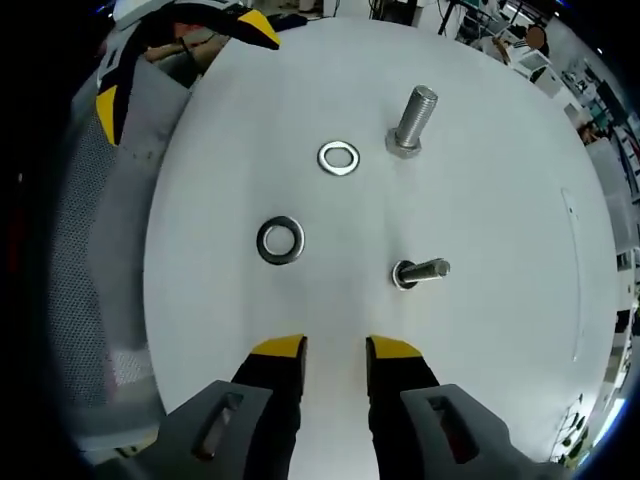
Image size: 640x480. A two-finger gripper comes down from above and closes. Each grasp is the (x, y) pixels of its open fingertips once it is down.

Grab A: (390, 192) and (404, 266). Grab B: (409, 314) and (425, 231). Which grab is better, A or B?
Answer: B

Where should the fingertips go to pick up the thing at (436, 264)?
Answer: [[408, 253], [427, 289]]

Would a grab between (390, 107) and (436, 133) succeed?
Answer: Yes

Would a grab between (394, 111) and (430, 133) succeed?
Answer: Yes

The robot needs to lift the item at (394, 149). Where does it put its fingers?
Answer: [[391, 125], [432, 115]]

